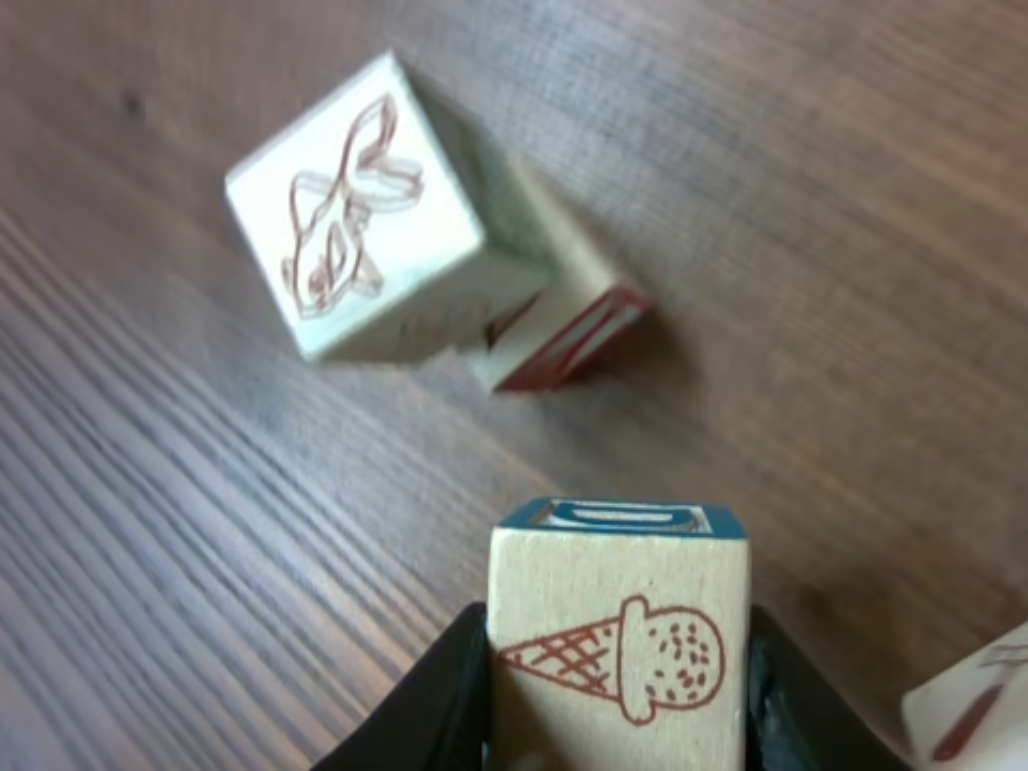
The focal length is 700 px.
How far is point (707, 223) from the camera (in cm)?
13.8
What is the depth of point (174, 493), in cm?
17.5
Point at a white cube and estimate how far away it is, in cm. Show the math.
Position in the image: (395, 234)
Opposite edges: (323, 101), (448, 342)
Size in the image = sqrt((448 - 323)^2 + (342 - 101)^2) = 271 px
Actual size: about 3.7 cm
Distance from the camera = focal length * actual size / size in the image = 700 * 3.7 / 271 = 9.6 cm
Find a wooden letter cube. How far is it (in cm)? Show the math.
Position in the image: (617, 581)
Opposite edges: (489, 632), (746, 638)
Size in the image = sqrt((746 - 489)^2 + (638 - 632)^2) = 257 px
Actual size: about 2.9 cm
Distance from the camera = focal length * actual size / size in the image = 700 * 2.9 / 257 = 7.9 cm
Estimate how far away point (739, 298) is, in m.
0.136
